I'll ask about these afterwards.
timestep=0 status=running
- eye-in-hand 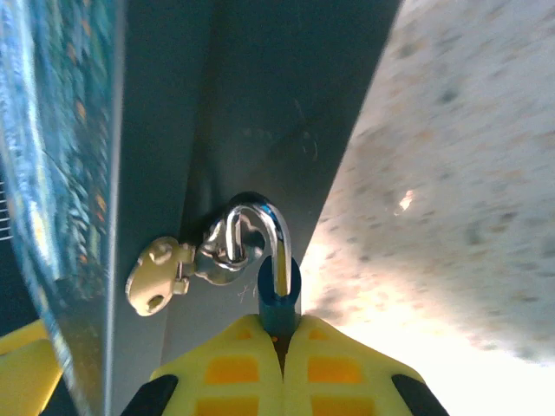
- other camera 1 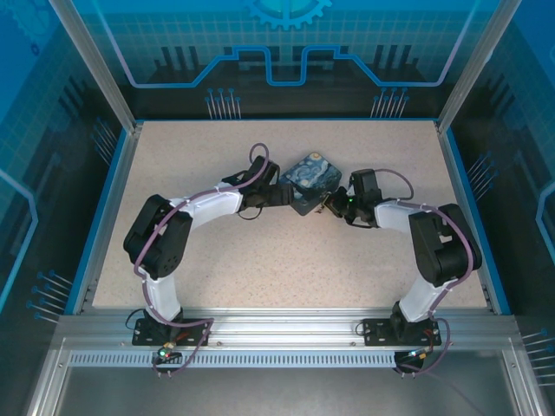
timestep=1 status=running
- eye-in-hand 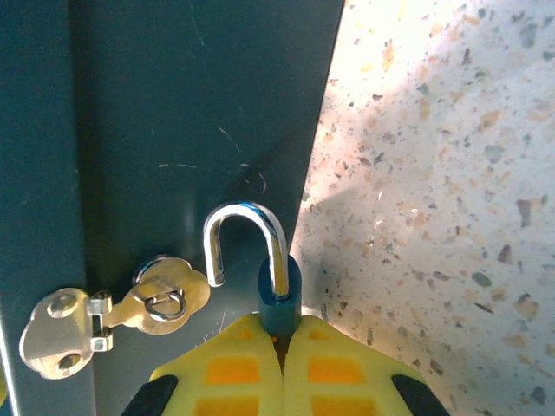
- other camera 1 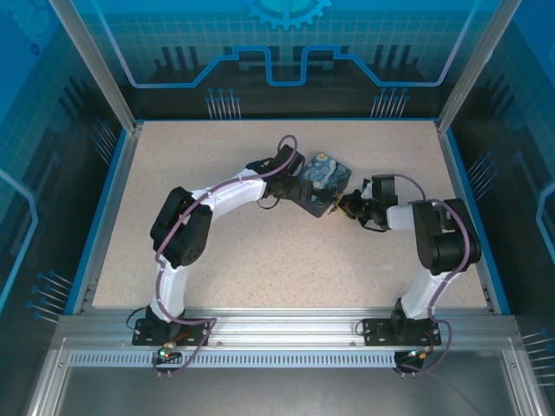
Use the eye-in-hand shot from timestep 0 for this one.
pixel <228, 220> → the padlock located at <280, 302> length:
2.4 cm
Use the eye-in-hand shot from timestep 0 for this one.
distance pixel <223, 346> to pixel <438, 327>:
6.4 cm
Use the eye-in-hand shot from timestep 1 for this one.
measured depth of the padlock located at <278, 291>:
7.8 cm
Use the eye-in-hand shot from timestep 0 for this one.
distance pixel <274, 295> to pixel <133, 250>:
3.4 cm
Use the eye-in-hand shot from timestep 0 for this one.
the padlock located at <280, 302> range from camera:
8.1 cm
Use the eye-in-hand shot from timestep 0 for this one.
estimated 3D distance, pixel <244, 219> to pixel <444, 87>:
6.1 cm
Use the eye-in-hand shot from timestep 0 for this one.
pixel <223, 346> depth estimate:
7.5 cm
